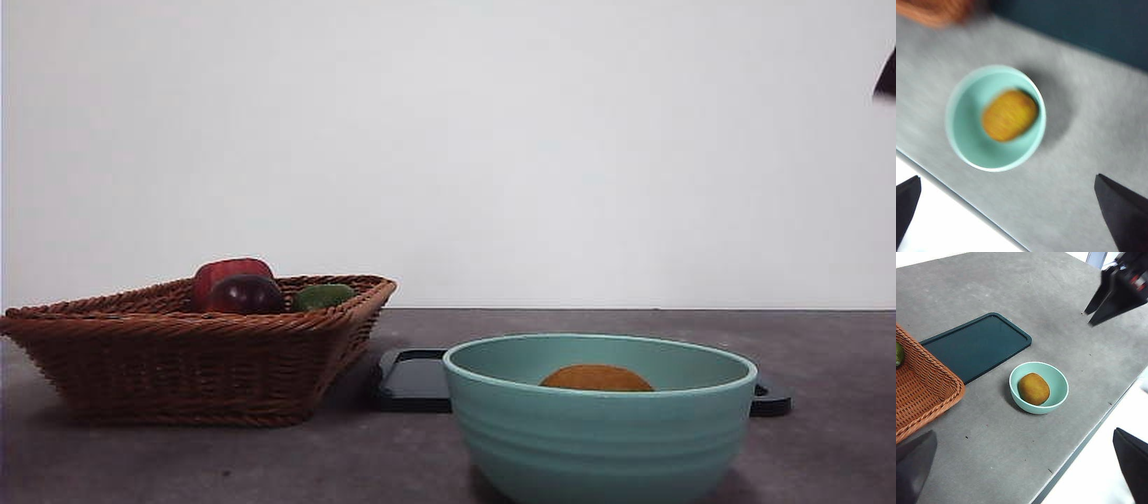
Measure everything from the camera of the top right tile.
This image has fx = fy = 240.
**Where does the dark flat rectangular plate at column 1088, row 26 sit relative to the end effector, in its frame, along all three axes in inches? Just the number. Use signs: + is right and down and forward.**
3.9, -3.1, 8.3

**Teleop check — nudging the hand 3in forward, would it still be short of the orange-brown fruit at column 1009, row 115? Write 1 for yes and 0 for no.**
1

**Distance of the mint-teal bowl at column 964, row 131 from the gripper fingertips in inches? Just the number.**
7.5

